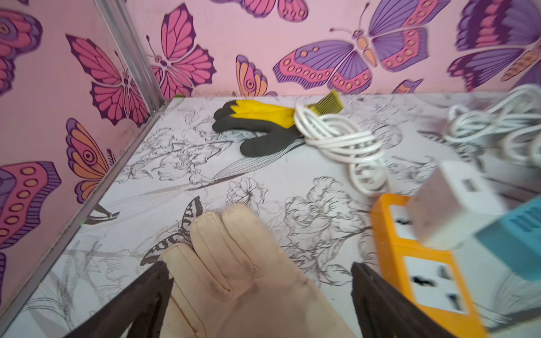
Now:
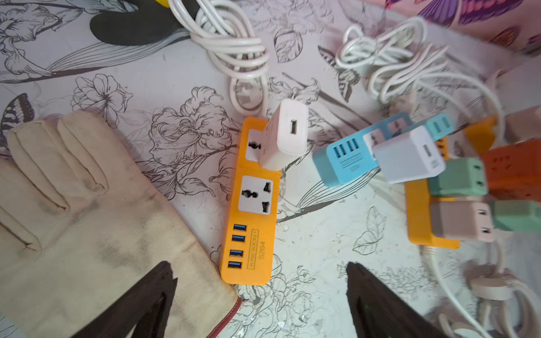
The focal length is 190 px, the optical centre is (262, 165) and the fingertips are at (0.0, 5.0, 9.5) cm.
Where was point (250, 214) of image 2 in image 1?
[437, 311]
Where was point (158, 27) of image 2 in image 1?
[281, 141]
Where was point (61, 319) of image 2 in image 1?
out of view
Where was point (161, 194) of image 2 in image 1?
[312, 280]
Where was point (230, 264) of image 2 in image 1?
out of view
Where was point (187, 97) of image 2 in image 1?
[311, 186]
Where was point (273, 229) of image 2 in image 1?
out of view
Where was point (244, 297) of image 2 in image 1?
out of view
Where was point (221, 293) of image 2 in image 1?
out of view
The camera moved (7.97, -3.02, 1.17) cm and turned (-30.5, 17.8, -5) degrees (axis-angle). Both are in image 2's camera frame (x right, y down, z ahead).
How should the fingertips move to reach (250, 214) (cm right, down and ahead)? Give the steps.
Same point in image 1: (437, 311)
Lens distortion: small
Corrected for the turn = (437, 311) rotated by (30.5, -17.8, 5) degrees = (324, 184)
Parallax in x = 324 - 250 = 74 px
Pixels from centre = 324 - 262 = 62 px
Depth = (focal length * move right - pixels from centre * move ahead) / parallax = (190 * 7.97 - 62 * 1.17) / 74 = (1514.3 - 72.54) / 74 = 1441.76 / 74 = 19.5 cm
Right of the camera ≈ -1.2 cm
Down from the camera ≈ 4.7 cm
From the fingertips = (right, down, depth) - fingertips = (-1.2, 4.7, 19.5) - (0.0, 5.0, 9.5) = (-1.2, -0.3, 10.0) cm
Between the fingers? no
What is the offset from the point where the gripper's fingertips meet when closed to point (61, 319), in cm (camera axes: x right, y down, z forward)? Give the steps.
Same point in image 1: out of view, so can't triangulate
Estimated depth ≈ 14.8 cm
Right of the camera ≈ -15.7 cm
Down from the camera ≈ 11.3 cm
From the fingertips = (right, down, depth) - fingertips = (-15.7, 11.3, 14.8) - (0.0, 5.0, 9.5) = (-15.7, 6.3, 5.3) cm
Between the fingers? no
